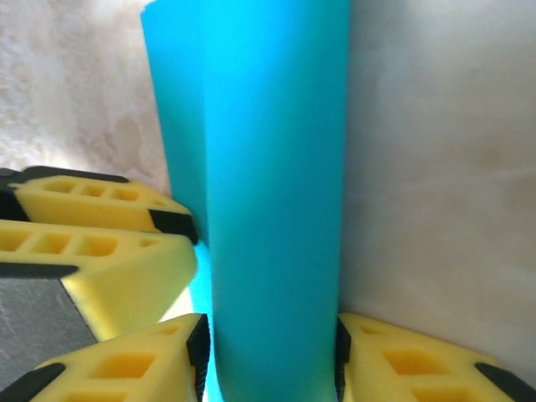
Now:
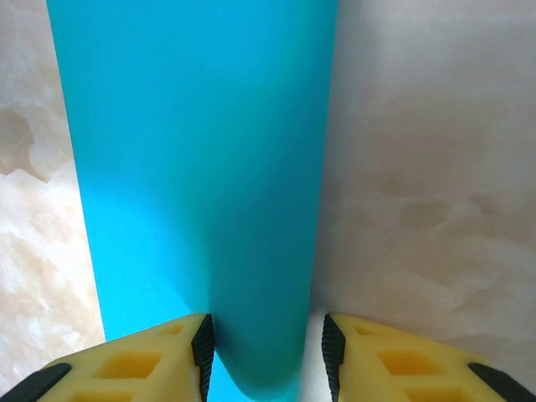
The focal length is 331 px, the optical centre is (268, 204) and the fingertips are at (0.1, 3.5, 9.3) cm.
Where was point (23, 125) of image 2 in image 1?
[135, 129]
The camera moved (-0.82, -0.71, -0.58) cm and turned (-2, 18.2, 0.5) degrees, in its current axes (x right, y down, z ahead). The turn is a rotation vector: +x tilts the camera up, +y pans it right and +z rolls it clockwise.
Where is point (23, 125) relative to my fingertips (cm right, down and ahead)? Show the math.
Match in image 1: (135, 129)
Lens distortion: small
Corrected for the turn = (135, 129) rotated by (2, -18.2, -0.5) degrees = (-14, 101)
Disparity in x = -14 - 23 = -37 px
Pixels from centre = -14 - 268 = -282 px
Depth = (focal length · move right - pixels from centre · move ahead) / disparity = (331 · (-0.82) - (-282) · (-0.58)) / (-37) = (-271.42 - 163.56) / (-37) = -434.98 / (-37) = 11.8 cm
Right of the camera ≈ -8.9 cm
Down from the camera ≈ -2.9 cm
From the fingertips = (right, down, depth) - fingertips = (-8.9, -2.9, 11.8) - (0.1, 3.5, 9.3) = (-9.0, -6.4, 2.5) cm
Between the fingers? no
